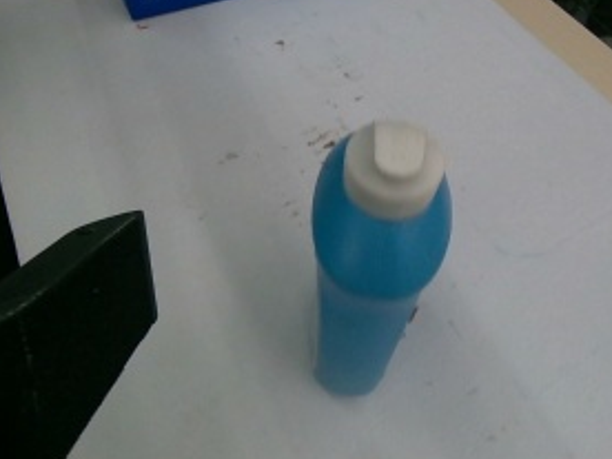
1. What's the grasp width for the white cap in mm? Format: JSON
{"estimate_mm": 31}
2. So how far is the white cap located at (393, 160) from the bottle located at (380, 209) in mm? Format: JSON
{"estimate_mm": 16}
